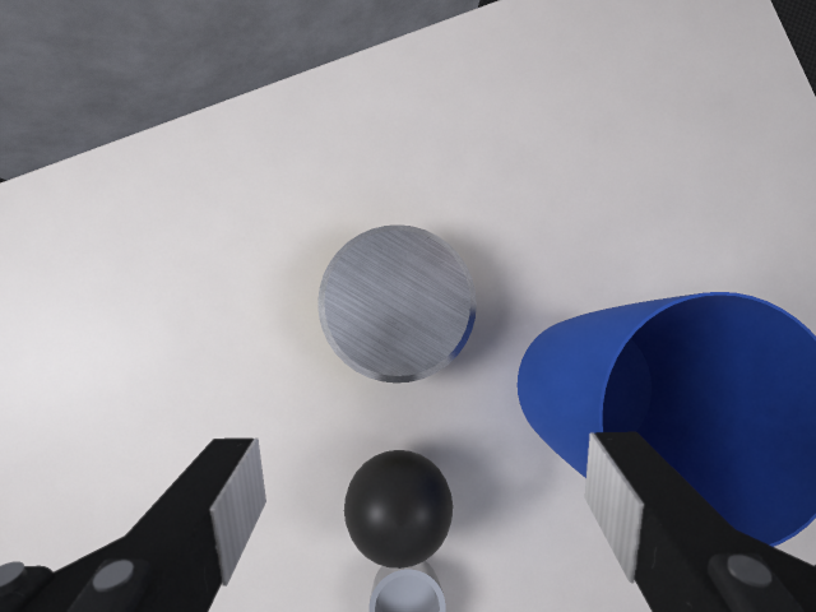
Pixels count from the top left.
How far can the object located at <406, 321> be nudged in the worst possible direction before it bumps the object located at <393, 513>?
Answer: 0.036 m
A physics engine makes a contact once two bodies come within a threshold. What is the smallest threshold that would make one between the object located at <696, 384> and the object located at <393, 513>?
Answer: 0.056 m
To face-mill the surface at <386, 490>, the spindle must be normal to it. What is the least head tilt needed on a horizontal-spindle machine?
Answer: 53 deg
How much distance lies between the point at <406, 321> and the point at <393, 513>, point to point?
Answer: 0.092 m
